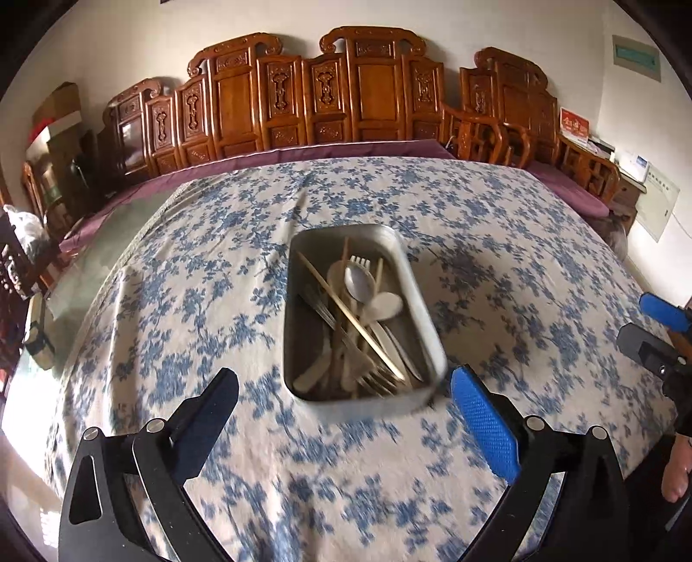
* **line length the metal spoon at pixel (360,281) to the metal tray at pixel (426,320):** 9cm.
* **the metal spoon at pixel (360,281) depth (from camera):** 28cm.
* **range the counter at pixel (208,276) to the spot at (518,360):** 40cm.
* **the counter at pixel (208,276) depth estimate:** 34cm.
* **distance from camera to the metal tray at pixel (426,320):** 21cm.
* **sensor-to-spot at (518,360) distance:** 23cm.
